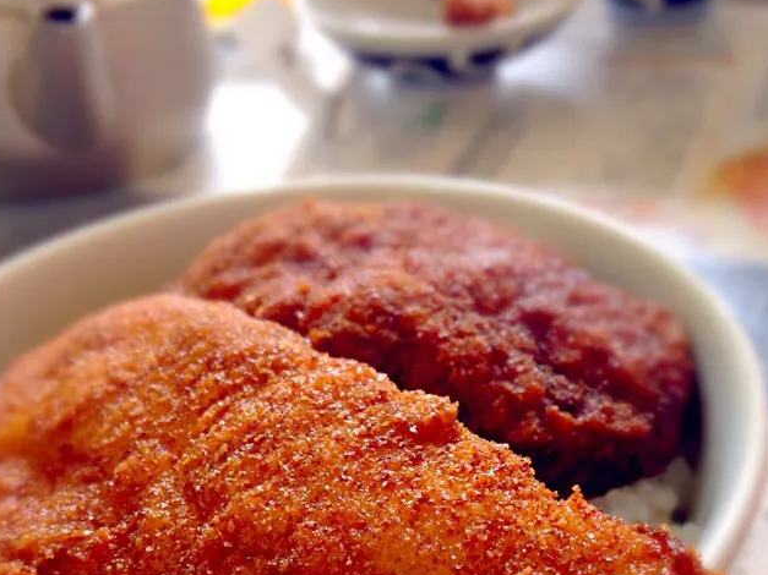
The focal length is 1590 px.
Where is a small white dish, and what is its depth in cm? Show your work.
Pixel: (419, 29)
Endpoints: (311, 20), (571, 12)
Span in pixels = √((571 - 311)² + (20 - 12)²) = 260 px
Real span ≈ 11.5 cm
Distance = focal length × real span / span in pixels = 1590 × 11.5 / 260 = 70.3 cm
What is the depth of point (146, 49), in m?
0.61
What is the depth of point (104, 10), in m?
0.60
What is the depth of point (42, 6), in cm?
58.0
